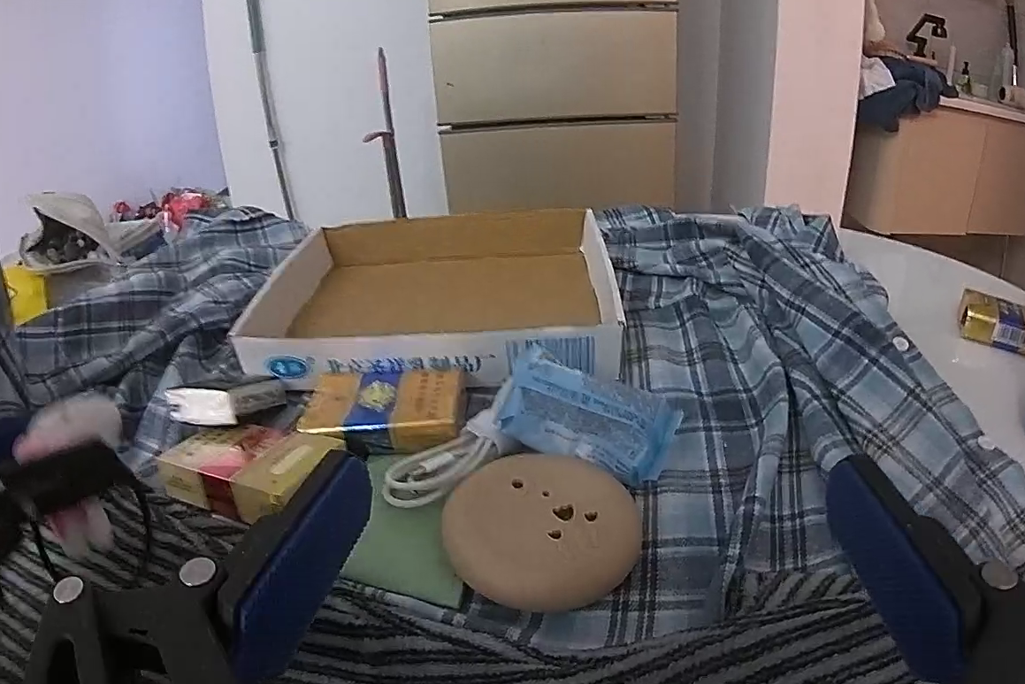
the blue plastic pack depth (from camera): 0.240 meters
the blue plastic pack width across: 0.038 meters
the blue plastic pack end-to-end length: 0.079 meters
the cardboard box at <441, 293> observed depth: 0.413 meters
